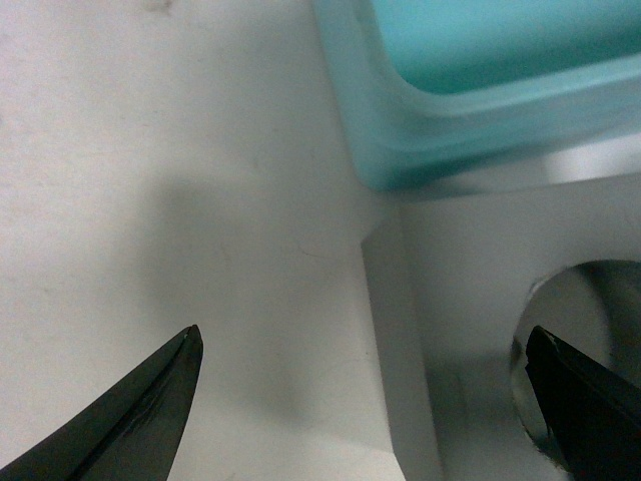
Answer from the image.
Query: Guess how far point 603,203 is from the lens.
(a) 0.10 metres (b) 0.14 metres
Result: (a)
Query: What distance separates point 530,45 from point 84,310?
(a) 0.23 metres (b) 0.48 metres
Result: (a)
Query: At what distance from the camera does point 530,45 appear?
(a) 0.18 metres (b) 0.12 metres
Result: (a)
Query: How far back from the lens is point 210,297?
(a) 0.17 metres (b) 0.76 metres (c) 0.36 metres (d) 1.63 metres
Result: (a)
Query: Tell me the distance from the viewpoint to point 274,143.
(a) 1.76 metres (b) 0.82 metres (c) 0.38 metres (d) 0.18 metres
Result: (d)
